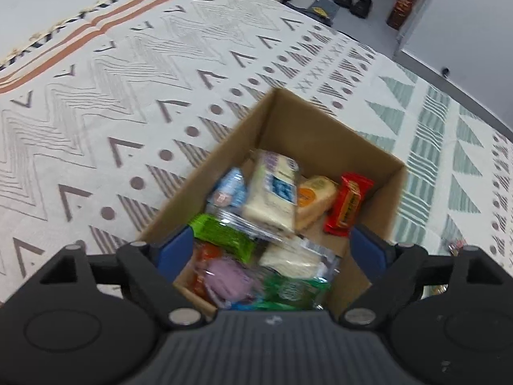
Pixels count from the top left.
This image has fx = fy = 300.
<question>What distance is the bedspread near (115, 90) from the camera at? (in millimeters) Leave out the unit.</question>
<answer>362</answer>
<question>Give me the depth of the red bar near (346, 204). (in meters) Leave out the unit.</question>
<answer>0.292</answer>
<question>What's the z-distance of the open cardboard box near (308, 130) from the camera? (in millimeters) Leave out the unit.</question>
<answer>299</answer>
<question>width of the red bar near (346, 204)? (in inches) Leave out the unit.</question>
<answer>1.1</answer>
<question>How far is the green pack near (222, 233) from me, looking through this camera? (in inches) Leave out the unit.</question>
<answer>9.9</answer>
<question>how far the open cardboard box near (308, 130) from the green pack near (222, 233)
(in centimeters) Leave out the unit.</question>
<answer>13.1</answer>
